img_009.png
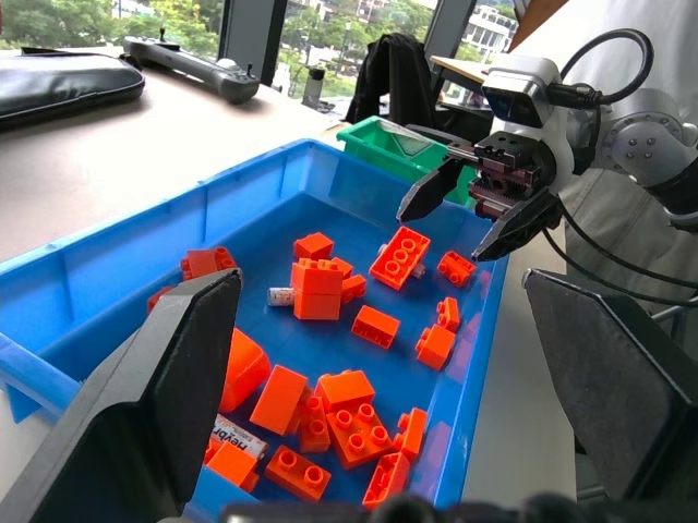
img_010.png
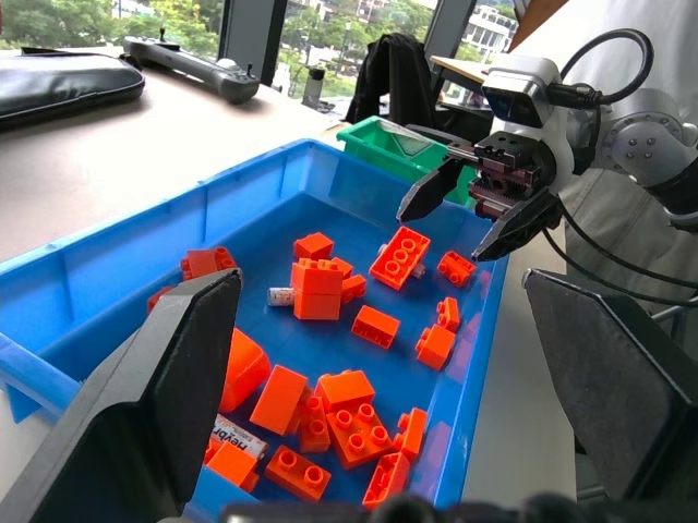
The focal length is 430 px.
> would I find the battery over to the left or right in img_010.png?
left
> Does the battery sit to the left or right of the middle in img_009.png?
left
